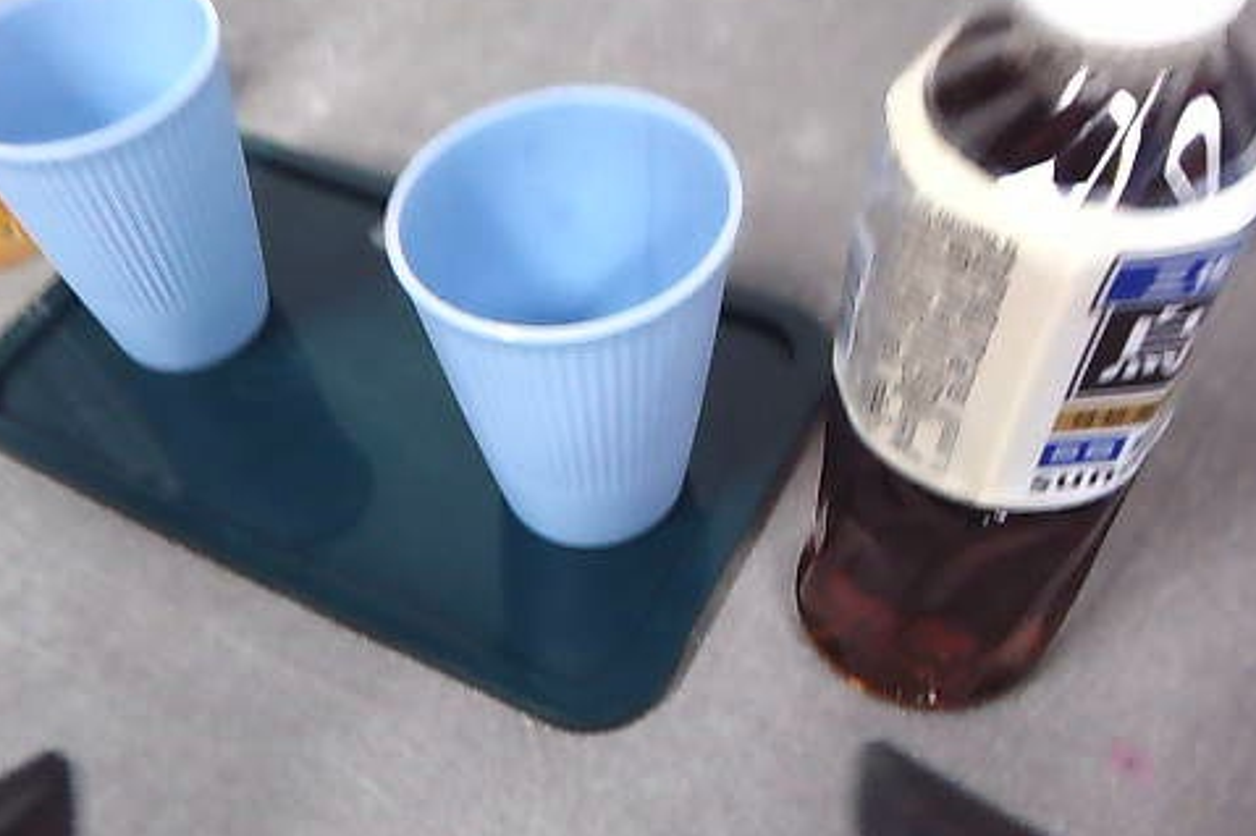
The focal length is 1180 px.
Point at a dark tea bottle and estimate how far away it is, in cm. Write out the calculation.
Position in the image: (1079, 166)
Endpoints: (871, 189), (1194, 340)
Size in pixels = sqrt((1194 - 871)^2 + (340 - 189)^2) = 357 px
Physical size: about 5.6 cm
Depth = focal length * physical size / size in pixels = 1180 * 5.6 / 357 = 18.5 cm
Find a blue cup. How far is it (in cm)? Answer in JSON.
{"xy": [82, 85], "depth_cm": 37.0}
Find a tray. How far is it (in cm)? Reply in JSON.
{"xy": [315, 459], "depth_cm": 37.3}
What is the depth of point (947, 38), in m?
0.20
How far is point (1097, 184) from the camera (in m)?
0.17
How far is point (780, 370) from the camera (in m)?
0.37
